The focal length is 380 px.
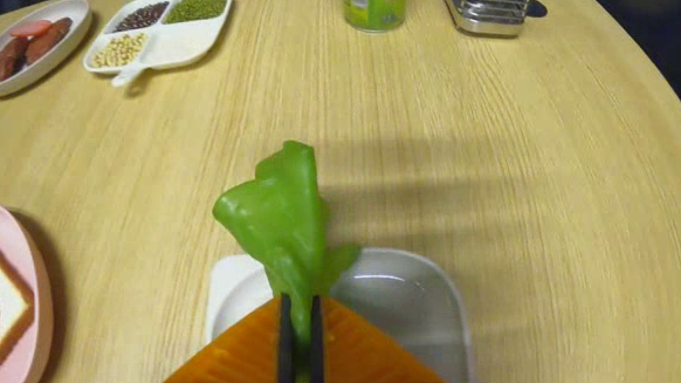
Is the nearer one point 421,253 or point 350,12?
point 421,253

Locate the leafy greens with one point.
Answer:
(284, 223)

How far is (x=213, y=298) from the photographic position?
214mm

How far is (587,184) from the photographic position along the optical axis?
0.248 metres

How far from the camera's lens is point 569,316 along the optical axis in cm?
20.1

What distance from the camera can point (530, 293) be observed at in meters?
0.212

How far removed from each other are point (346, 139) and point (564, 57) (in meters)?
0.256

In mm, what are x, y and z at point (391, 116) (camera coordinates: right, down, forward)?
(39, -64, 285)

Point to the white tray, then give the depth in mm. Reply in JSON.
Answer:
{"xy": [415, 299], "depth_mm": 206}

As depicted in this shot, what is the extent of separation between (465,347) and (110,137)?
0.319 metres

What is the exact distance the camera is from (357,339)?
11.7cm

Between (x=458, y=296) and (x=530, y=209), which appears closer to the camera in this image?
(x=458, y=296)

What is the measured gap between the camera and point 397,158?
266 mm

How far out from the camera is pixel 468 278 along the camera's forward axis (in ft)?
0.724

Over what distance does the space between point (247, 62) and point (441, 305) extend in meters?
0.278

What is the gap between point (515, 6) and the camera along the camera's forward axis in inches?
12.12

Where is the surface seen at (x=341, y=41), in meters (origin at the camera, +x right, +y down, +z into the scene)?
(0.003, -0.160, 0.336)

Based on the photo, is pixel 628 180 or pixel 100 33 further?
pixel 100 33

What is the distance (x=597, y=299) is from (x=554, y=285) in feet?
0.125
